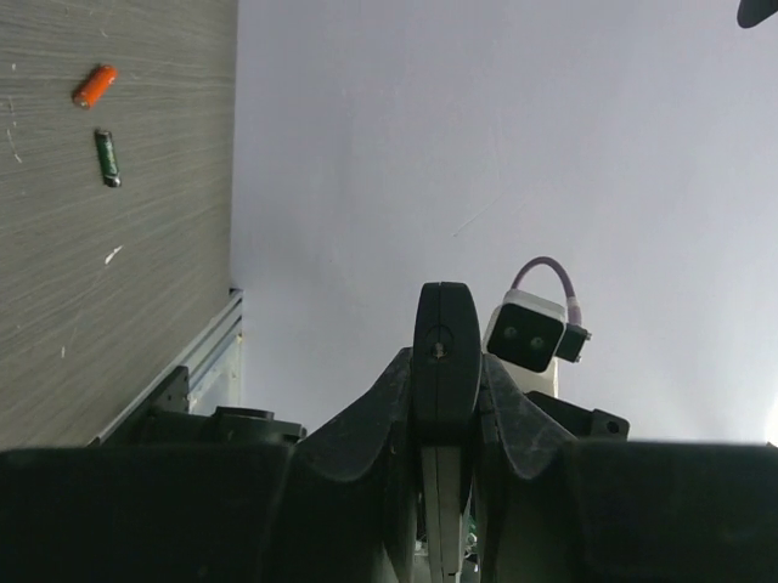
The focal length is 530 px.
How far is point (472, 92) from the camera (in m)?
0.70
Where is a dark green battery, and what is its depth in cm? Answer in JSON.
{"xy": [103, 139], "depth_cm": 38.6}
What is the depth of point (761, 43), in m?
0.70
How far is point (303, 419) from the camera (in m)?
0.86
